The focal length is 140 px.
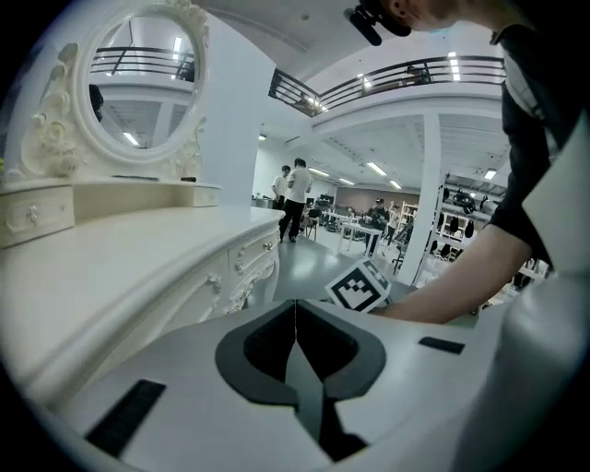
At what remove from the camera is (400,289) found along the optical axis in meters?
1.421

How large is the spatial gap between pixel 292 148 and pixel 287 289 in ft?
13.346

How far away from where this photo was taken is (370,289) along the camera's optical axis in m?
0.170

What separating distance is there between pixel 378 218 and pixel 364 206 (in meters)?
2.502

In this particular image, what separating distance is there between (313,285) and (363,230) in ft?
6.686

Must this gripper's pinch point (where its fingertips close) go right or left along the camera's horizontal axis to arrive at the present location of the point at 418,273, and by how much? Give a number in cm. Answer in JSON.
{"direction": "right", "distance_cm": 160.8}

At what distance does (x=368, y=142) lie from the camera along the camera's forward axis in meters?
2.887

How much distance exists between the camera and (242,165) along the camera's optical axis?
32.88 inches

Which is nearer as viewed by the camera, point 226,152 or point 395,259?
point 226,152

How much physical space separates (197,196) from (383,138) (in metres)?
3.692

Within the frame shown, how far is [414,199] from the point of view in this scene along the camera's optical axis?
14.961ft

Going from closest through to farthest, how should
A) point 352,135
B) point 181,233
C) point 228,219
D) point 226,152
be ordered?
point 181,233, point 228,219, point 226,152, point 352,135

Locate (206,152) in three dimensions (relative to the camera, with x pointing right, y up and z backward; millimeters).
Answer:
(-429, 396, -550)

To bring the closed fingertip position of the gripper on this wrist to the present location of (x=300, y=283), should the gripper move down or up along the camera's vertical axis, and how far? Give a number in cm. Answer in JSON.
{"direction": "down", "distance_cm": 46.4}

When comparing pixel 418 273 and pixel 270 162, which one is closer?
pixel 418 273

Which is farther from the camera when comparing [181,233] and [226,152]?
[226,152]

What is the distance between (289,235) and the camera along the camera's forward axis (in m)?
2.905

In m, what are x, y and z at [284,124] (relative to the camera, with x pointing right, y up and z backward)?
(-0.220, 2.302, -2.482)

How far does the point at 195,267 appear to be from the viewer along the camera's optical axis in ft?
0.503

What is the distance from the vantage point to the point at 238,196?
0.867m

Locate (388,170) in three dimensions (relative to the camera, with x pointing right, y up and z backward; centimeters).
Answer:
(345.4, 238.0, -431.9)

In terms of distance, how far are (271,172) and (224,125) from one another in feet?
11.207

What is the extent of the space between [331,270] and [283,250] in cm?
87.4

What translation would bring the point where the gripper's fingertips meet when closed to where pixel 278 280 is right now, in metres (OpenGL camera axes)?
(-0.176, -0.434, -1.306)

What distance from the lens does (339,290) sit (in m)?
0.188

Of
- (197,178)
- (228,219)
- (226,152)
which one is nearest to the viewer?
(228,219)

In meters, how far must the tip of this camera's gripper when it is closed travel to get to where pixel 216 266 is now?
0.172
